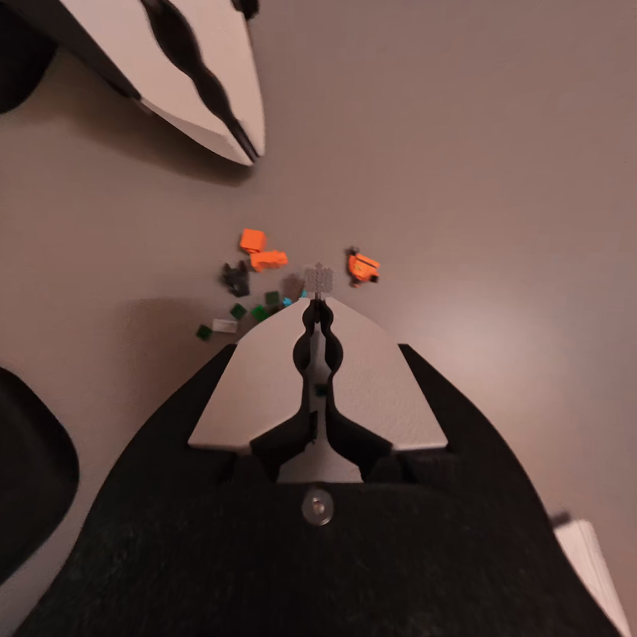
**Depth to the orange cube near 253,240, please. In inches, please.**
7

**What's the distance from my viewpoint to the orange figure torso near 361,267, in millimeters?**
170

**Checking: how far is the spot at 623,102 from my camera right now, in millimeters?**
180

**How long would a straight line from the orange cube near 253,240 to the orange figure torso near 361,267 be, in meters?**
0.07

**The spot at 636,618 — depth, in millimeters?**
159

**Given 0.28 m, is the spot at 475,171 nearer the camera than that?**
yep

